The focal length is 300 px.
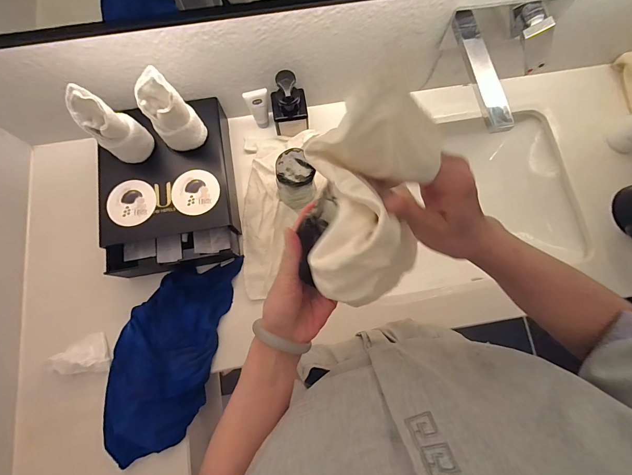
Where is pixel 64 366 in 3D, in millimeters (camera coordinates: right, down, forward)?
(-429, 218, 522)

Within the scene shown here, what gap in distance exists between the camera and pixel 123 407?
0.513 metres

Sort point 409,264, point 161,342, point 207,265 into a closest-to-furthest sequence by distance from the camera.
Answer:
point 409,264 → point 161,342 → point 207,265

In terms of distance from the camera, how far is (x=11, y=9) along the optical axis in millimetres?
730

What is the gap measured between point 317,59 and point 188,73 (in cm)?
22.8

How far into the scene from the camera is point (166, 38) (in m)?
0.454

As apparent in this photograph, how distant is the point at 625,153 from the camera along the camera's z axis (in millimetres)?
648

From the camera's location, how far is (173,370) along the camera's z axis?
0.524 meters

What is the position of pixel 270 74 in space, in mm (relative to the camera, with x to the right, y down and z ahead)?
(-84, -301, 555)

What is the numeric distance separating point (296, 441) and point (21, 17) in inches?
44.26

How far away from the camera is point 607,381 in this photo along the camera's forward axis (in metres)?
0.246

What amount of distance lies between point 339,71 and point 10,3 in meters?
0.828

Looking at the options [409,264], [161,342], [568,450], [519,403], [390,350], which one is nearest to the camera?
[568,450]

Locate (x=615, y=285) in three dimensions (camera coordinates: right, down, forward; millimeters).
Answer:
(593, 94, 595)

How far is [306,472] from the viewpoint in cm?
22.1

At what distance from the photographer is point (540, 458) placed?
182 millimetres

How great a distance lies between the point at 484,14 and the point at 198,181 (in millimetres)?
828

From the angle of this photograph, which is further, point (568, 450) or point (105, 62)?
point (105, 62)

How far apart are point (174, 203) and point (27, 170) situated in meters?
0.351

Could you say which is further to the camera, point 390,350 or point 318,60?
point 318,60

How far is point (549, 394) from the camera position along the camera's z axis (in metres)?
0.224

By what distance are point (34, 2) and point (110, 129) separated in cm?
64.5

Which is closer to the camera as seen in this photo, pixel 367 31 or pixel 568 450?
pixel 568 450
